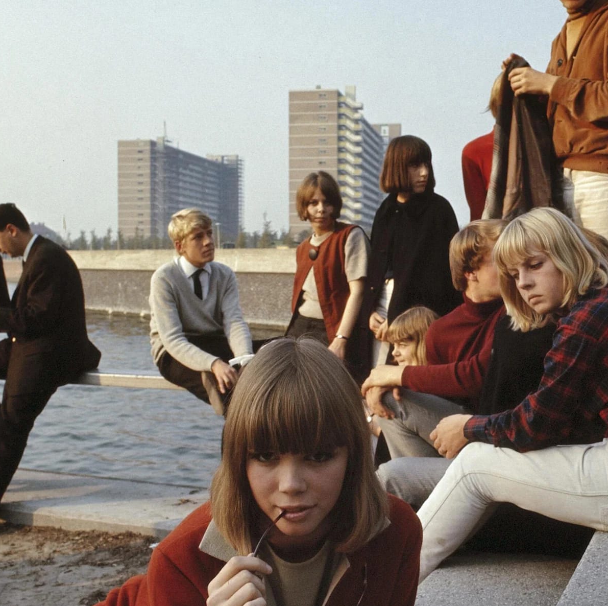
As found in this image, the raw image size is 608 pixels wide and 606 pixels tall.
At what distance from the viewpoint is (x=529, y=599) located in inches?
112

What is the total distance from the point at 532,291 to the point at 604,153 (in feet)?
4.27

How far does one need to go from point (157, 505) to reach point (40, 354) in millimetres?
1241

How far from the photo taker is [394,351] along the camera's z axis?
442 centimetres

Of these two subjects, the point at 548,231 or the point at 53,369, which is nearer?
the point at 548,231

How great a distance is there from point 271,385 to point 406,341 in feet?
9.19

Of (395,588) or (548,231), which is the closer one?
(395,588)

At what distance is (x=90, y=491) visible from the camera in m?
6.37

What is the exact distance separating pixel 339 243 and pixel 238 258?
78.8 feet

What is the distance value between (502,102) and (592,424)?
1836mm

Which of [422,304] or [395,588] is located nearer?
[395,588]

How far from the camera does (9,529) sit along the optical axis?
5.79 m

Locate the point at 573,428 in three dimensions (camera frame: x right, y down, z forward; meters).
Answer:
(0.85, 0.40, 2.89)

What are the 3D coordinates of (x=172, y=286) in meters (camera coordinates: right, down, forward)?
(-0.81, -0.10, 5.67)

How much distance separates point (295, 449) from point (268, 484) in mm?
80

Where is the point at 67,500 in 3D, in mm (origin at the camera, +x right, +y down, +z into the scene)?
(-1574, 1315, 6099)

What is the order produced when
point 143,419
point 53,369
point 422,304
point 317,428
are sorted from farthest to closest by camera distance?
point 143,419, point 53,369, point 422,304, point 317,428

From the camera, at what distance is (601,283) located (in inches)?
112

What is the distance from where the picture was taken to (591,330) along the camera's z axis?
270cm

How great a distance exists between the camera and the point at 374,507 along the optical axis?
1.65 meters

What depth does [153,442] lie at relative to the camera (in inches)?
475

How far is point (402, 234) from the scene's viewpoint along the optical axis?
4.94 meters

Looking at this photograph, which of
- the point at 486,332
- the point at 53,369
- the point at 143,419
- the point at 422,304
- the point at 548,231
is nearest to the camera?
the point at 548,231
